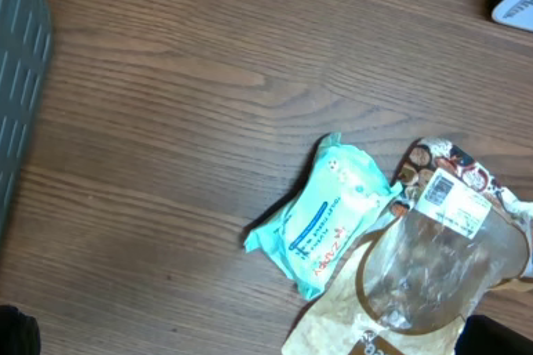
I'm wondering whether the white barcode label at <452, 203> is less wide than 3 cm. no
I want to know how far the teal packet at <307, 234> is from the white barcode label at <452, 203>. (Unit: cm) 12.2
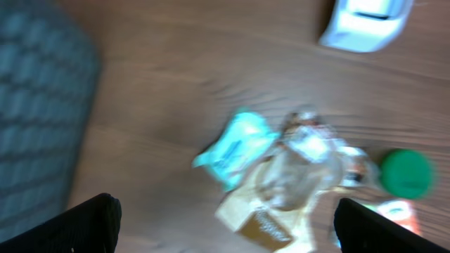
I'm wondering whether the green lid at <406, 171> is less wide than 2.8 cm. no
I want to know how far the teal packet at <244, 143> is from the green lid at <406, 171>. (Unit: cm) 22.1
